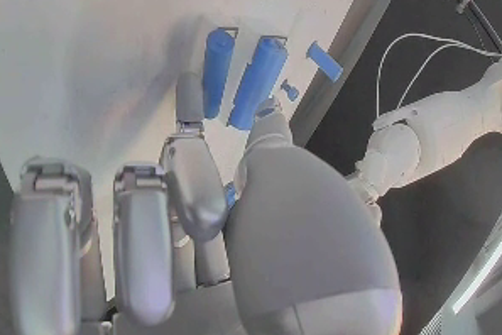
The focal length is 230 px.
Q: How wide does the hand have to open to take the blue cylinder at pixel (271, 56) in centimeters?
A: Approximately 2.3 cm.
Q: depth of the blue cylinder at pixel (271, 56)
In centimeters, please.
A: Approximately 14.8 cm.
